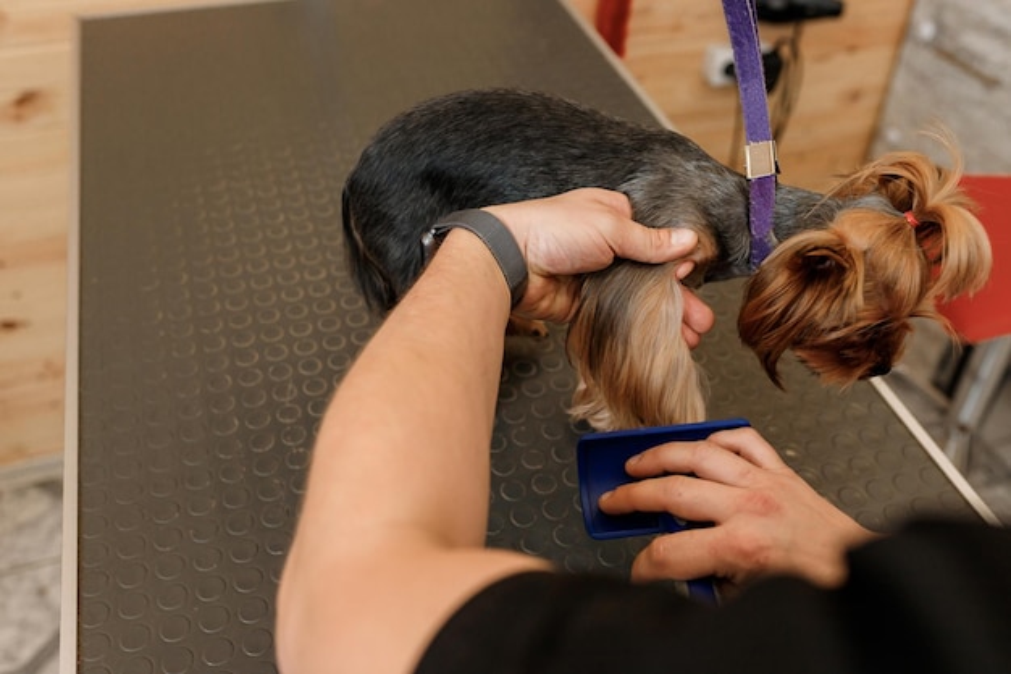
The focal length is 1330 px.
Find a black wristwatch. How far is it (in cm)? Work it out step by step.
Pixel: (490, 240)
Edges: (440, 219), (525, 270)
Span in the image = √((525 − 440)² + (270 − 219)²) = 99 px
True span ≈ 5.7 cm
Distance from the camera = focal length × true span ÷ span in the image = 1330 × 5.7 ÷ 99 = 76.6 cm
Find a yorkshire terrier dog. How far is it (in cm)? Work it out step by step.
Pixel: (667, 186)
Edges: (348, 186), (977, 288)
Span in the image = √((977 − 348)² + (288 − 186)²) = 637 px
True span ≈ 44.3 cm
Distance from the camera = focal length × true span ÷ span in the image = 1330 × 44.3 ÷ 637 = 92.5 cm
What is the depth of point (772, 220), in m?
0.922
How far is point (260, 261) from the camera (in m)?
1.050
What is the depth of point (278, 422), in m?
0.918
